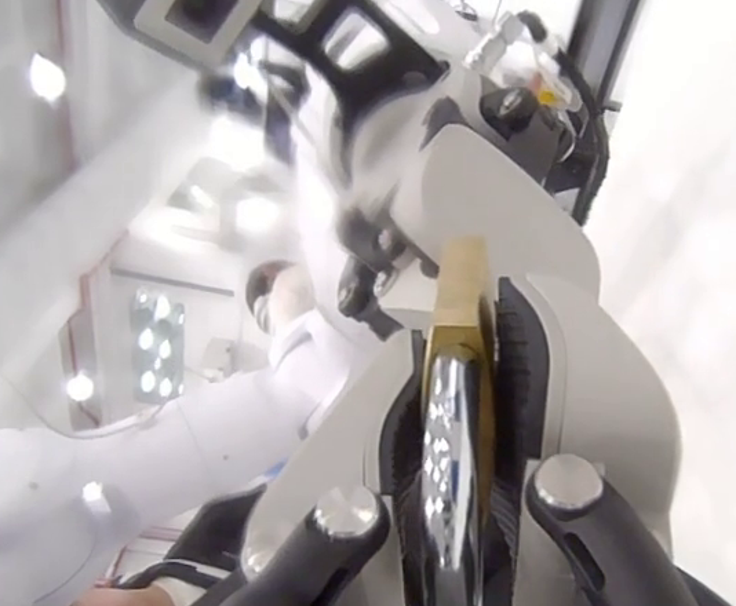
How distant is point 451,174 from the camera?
164mm

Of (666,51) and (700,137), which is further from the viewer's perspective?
(666,51)

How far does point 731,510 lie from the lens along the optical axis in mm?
274

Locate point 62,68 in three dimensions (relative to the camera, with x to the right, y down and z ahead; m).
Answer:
(-2.116, -1.609, 5.013)

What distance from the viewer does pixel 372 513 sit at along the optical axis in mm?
81

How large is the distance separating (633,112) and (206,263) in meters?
5.358

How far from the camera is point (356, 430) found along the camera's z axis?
10.0 centimetres

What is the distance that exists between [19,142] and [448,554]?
5.421m

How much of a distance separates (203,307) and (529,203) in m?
5.704

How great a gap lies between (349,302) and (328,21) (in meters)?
0.109

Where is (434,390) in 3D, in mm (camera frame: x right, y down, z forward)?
(9, 14, 100)

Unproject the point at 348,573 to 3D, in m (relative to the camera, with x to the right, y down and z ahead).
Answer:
(-0.003, 0.032, 0.078)

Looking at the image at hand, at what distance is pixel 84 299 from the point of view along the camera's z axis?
5.490 m

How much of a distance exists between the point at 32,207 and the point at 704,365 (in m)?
5.402

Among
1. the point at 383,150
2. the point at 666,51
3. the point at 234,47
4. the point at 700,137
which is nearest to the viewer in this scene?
the point at 234,47

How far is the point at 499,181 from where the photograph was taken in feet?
0.548

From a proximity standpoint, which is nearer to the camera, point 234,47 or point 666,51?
point 234,47

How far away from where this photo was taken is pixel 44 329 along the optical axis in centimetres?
495.2

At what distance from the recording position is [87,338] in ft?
18.236

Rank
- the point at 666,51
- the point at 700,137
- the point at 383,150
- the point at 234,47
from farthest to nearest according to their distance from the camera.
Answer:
the point at 666,51
the point at 700,137
the point at 383,150
the point at 234,47

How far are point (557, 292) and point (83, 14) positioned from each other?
5584 mm

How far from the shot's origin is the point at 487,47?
266 mm
